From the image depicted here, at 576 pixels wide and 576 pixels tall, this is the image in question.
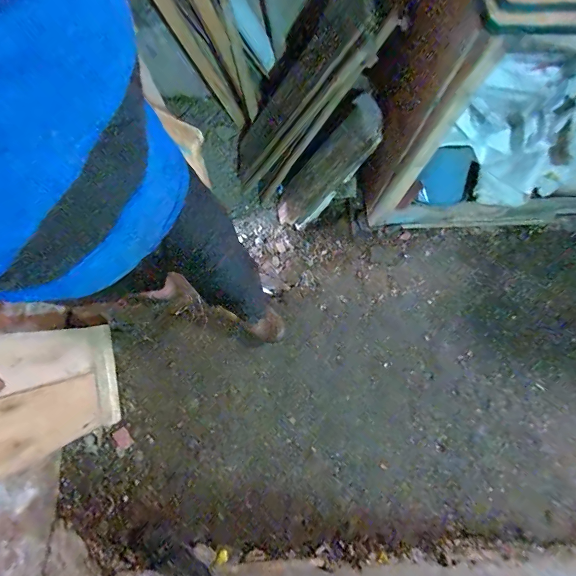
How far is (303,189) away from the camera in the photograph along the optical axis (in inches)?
52.33

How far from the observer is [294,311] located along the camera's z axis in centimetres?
126.8

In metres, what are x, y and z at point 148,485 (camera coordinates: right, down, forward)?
(-0.461, 0.654, 1.123)

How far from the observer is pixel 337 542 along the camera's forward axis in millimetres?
1103

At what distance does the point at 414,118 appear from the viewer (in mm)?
943

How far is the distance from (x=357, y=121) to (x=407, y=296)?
0.65 metres

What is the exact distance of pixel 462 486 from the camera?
117.3cm

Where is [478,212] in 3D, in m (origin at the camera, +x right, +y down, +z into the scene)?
(0.743, -0.295, 1.314)

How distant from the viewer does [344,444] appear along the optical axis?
3.855 feet

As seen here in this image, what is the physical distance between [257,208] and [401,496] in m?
1.18

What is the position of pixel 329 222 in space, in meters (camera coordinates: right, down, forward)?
(0.166, -0.259, 1.339)

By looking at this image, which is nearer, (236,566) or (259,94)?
(236,566)

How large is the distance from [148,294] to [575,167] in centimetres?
164.3

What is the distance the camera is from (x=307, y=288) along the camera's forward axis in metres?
1.29

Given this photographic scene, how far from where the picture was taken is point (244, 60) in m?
1.17

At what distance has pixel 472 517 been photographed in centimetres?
115.2

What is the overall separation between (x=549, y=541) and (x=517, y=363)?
561mm

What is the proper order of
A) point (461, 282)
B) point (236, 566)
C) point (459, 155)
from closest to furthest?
point (236, 566)
point (459, 155)
point (461, 282)

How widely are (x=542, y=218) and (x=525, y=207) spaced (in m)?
0.11

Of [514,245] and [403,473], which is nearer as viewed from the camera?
[403,473]

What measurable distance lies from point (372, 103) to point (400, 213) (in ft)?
1.30

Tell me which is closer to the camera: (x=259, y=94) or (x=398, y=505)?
(x=398, y=505)

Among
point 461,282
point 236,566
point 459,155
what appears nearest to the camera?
point 236,566
